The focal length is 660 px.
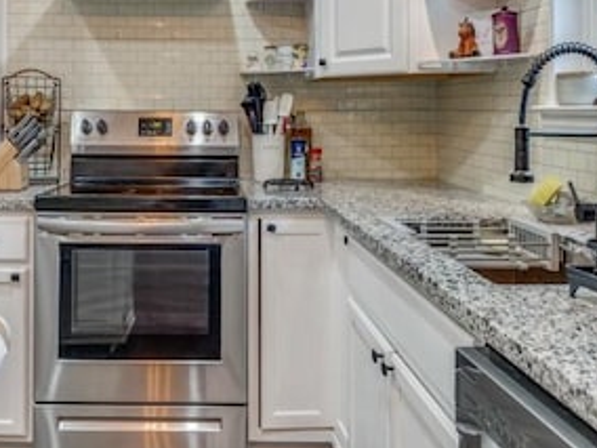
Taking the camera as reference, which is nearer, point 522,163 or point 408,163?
point 522,163

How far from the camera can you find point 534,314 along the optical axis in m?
1.12

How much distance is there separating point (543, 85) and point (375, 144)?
980mm

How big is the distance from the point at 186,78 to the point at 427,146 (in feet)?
3.75

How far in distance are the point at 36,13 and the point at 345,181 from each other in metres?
1.60

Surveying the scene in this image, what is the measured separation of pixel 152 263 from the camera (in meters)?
2.31

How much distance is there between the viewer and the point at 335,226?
2.36 meters

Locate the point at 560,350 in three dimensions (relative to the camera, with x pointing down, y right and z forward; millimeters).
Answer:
(153, 329, 959)

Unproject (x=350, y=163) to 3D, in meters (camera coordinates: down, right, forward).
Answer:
(-0.29, 0.22, 3.07)

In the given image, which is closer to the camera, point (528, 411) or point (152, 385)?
point (528, 411)

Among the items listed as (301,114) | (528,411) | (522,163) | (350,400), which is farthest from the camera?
(301,114)

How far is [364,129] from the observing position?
306 centimetres

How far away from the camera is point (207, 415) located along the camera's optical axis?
2.42 m

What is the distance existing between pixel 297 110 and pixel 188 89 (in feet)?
1.68

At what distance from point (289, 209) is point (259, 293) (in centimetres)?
32

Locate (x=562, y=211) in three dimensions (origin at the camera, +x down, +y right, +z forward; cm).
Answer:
(-5, 67, 187)

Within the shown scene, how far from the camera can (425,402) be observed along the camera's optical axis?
1427 mm

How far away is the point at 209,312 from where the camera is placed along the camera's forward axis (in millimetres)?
2364

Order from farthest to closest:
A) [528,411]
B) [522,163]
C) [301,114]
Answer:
[301,114], [522,163], [528,411]

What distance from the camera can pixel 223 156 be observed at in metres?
2.87

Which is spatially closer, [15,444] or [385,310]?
[385,310]

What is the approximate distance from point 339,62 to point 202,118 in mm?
658

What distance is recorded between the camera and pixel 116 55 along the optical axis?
2865mm
